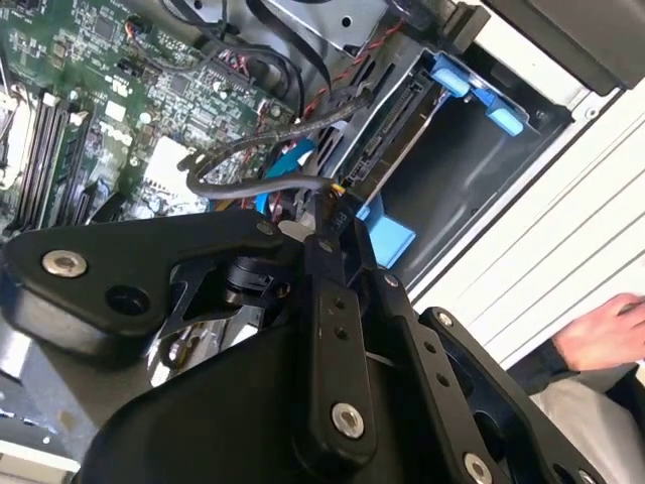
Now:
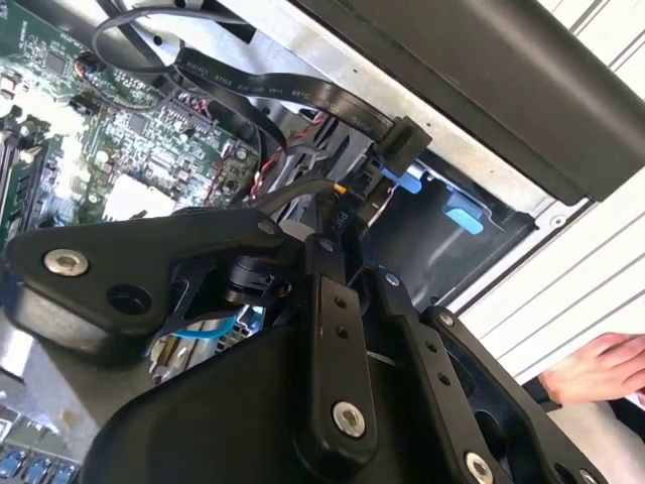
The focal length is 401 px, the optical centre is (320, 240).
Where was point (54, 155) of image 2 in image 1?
[99, 120]
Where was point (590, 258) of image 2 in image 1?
[606, 207]
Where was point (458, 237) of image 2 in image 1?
[494, 155]
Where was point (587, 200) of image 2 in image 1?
[618, 89]
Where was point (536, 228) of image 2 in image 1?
[572, 121]
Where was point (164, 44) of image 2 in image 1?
[204, 8]
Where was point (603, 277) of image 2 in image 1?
[619, 227]
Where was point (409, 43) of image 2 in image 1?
out of view
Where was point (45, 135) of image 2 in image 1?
[92, 100]
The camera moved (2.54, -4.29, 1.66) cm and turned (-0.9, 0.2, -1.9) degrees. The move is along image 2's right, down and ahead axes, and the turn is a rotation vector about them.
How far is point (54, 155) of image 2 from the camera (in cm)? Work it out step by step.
In image 1: (99, 120)
Lens distortion: small
With the camera's turn undone = (99, 120) rotated by (0.9, -0.2, 1.9) degrees = (100, 106)
Disparity in y = 106 - 155 = -49 px
Pixels from centre = 106 - 240 = -134 px
Depth = (focal length * move down - pixels from centre * move ahead) / disparity = (401 * (-4.29) - (-134) * 1.66) / (-49) = (-1720.29 - (-222.44)) / (-49) = -1497.85 / (-49) = 30.6 cm
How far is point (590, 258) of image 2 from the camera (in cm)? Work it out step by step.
In image 1: (606, 207)
Lens distortion: small
With the camera's turn undone = (606, 207) rotated by (0.9, -0.2, 1.9) degrees = (605, 210)
Disparity in y = 210 - 258 = -48 px
Pixels from centre = 210 - 240 = -30 px
Depth = (focal length * move down - pixels from centre * move ahead) / disparity = (401 * (-4.29) - (-30) * 1.66) / (-48) = (-1720.29 - (-49.8)) / (-48) = -1670.49 / (-48) = 34.8 cm
